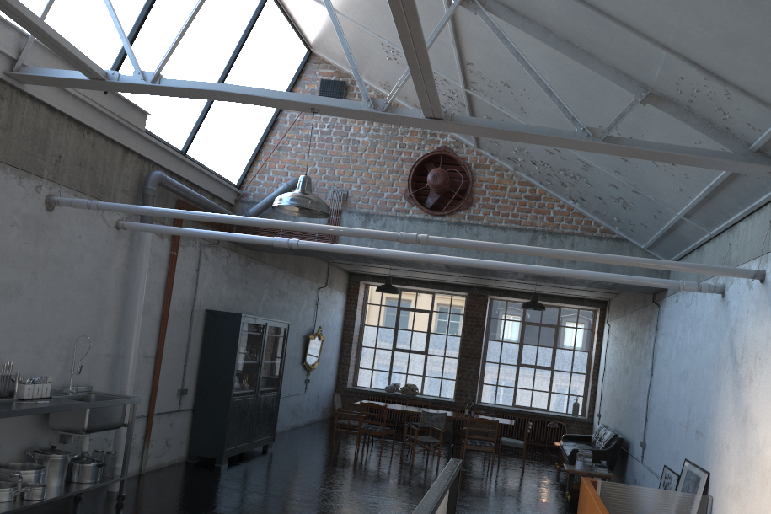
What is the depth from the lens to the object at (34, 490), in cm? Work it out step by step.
Edge pixels: (21, 492), (45, 492)
Actual span parallel to the image plane ~ 22.1 cm
Span in pixels = 45 - 21 = 24 px
Focal length ~ 750 px
Distance = focal length * actual span / span in pixels = 750 * 22.1 / 24 = 690.6 cm
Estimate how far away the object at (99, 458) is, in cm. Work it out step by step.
Edge pixels: (99, 448), (99, 467)
Actual span parallel to the image plane ~ 20.6 cm
Span in pixels = 467 - 448 = 19 px
Distance = focal length * actual span / span in pixels = 750 * 20.6 / 19 = 813.2 cm
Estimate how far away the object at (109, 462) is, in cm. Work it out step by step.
Edge pixels: (111, 450), (108, 477)
Actual span parallel to the image plane ~ 30.1 cm
Span in pixels = sqrt((111 - 108)**2 + (477 - 450)**2) = 27 px
Distance = focal length * actual span / span in pixels = 750 * 30.1 / 27 = 836.1 cm
